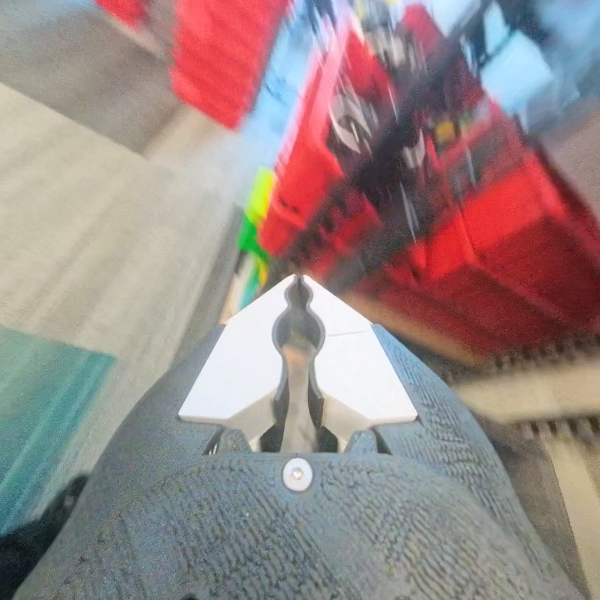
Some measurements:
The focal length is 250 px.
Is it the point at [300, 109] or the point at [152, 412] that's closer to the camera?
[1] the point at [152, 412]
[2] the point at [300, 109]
1
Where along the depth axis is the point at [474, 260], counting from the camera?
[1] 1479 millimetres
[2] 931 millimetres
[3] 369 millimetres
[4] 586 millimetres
3
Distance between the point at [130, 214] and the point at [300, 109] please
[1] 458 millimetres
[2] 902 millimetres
2
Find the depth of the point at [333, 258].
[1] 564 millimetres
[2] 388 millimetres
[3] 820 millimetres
2
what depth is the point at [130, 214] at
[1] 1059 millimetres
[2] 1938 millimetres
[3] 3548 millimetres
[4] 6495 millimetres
1
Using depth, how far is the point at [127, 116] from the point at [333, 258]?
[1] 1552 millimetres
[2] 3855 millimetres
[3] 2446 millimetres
1
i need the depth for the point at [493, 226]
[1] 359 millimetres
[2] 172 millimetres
1
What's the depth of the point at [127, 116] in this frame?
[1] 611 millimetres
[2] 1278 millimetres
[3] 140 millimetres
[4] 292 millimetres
2
